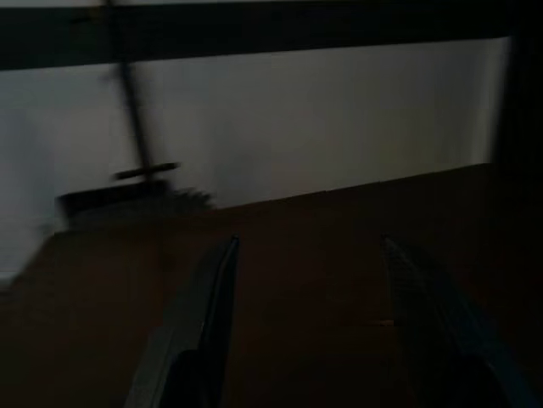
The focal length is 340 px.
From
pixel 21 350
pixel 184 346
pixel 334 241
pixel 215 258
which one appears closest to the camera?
pixel 184 346

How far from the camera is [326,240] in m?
0.497

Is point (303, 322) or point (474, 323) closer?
point (474, 323)

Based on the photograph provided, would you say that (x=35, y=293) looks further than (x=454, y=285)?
Yes

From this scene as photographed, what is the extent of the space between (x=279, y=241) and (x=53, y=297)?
293mm

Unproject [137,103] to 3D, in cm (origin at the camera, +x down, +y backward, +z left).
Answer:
(-32.2, -115.5, 46.5)

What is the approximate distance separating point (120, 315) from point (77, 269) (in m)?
0.146

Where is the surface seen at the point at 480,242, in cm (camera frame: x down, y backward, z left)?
(5.8, -46.0, -27.2)

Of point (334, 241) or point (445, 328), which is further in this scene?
point (334, 241)

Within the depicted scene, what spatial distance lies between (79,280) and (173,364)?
0.450 metres

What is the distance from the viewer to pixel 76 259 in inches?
19.39

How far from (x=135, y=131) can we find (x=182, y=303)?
121.6 cm

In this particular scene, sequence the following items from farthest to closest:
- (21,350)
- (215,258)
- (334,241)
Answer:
1. (334,241)
2. (21,350)
3. (215,258)

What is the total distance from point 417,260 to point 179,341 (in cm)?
6.2

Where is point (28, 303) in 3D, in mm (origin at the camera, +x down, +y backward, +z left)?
(122, -398, 288)

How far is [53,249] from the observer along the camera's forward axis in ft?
1.721

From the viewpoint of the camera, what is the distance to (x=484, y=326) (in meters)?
0.072

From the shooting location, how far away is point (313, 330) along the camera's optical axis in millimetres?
328

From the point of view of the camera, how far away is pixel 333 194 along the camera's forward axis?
669 mm

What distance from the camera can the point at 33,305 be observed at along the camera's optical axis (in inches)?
15.58

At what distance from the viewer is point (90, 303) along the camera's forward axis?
392mm

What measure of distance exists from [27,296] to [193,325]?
45.1 cm

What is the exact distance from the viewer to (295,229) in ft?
1.773
